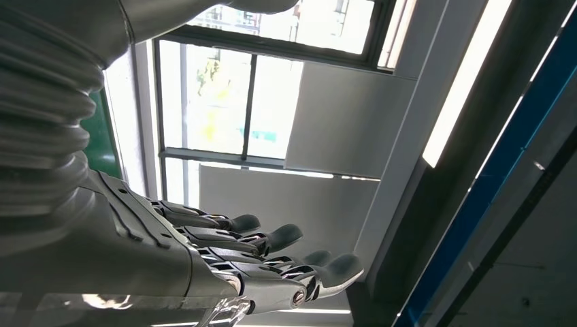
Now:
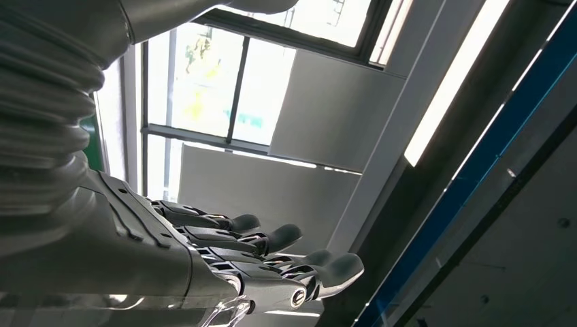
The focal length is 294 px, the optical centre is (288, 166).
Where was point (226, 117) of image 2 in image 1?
[239, 134]
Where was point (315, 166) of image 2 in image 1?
[332, 176]
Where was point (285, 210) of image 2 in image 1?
[305, 222]
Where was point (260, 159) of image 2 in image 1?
[276, 173]
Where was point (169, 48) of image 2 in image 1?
[180, 73]
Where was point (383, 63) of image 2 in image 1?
[392, 67]
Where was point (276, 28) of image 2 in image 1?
[282, 44]
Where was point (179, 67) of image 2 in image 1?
[191, 90]
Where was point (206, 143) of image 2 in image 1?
[222, 161]
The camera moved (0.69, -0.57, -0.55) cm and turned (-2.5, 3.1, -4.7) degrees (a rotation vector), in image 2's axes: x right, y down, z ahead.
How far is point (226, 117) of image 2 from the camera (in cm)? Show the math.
Same point in image 1: (239, 134)
Lens distortion: small
Without the rotation = (239, 134) rotated by (2.5, -3.1, 4.7) degrees = (226, 116)
Shift in y = 116 − 117 = -1 px, too small to triangulate
Depth by eye ≈ 305.5 cm
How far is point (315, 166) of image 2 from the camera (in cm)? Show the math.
Same point in image 1: (332, 176)
Lens distortion: small
Without the rotation = (332, 176) rotated by (2.5, -3.1, 4.7) degrees = (315, 166)
Shift in x = 315 − 315 = 0 px, too small to triangulate
Depth by eye ≈ 325.3 cm
